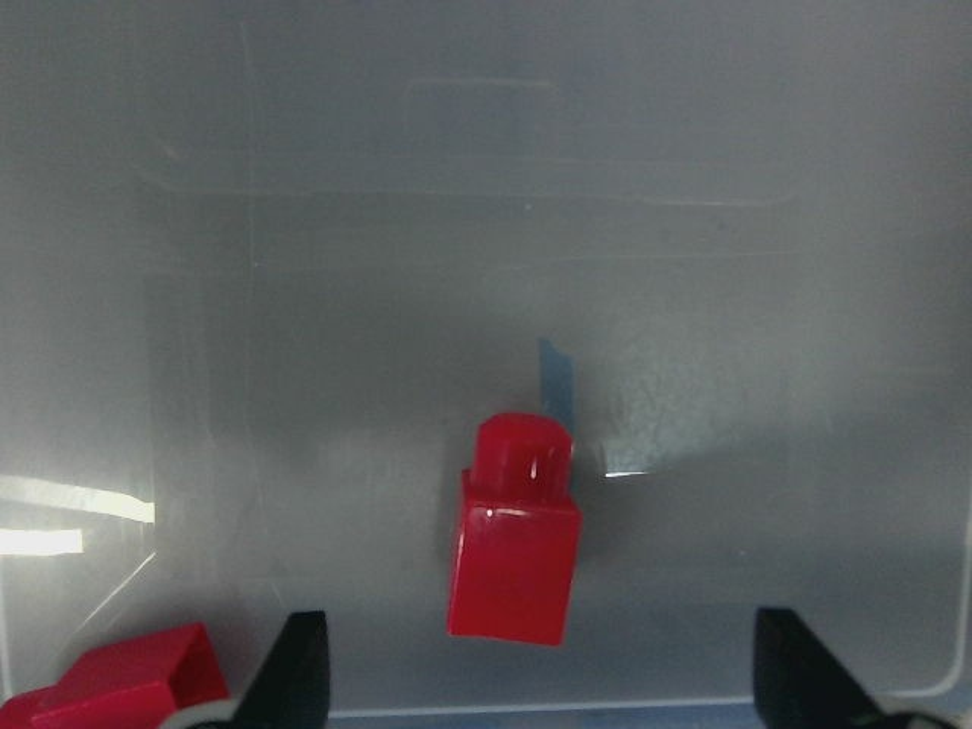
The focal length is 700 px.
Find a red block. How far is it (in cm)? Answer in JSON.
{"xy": [518, 535], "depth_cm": 18.2}
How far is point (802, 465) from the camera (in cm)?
22.1
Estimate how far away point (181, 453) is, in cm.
20.6
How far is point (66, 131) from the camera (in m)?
0.192
